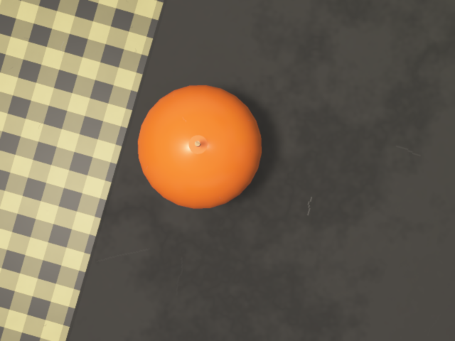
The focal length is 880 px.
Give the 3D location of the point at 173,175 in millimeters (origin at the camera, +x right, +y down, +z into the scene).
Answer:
(-26, 2, 420)

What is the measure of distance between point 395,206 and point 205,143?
0.396 feet

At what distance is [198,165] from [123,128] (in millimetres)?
708

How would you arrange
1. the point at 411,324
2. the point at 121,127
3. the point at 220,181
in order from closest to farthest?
the point at 220,181
the point at 411,324
the point at 121,127

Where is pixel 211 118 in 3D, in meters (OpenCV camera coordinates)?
(-0.008, -0.025, 0.418)

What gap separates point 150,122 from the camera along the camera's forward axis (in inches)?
16.86

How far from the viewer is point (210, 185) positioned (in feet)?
1.38

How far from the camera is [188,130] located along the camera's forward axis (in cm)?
41.6

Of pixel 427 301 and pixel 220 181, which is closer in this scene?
pixel 220 181

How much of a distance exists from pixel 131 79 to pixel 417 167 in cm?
68.8

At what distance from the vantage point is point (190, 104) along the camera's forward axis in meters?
0.42

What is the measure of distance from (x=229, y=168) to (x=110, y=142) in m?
0.71

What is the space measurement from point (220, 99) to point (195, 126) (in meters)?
0.02

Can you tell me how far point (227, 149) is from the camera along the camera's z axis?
0.42 m

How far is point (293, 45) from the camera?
474mm

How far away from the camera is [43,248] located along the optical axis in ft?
3.64

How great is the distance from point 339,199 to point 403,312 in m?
0.07

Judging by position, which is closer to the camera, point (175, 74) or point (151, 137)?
point (151, 137)

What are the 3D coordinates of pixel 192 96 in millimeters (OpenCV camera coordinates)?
(-17, -36, 425)

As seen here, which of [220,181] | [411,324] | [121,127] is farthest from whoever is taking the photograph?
[121,127]

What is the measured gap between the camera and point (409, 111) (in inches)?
18.64

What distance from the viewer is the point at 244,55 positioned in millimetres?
474
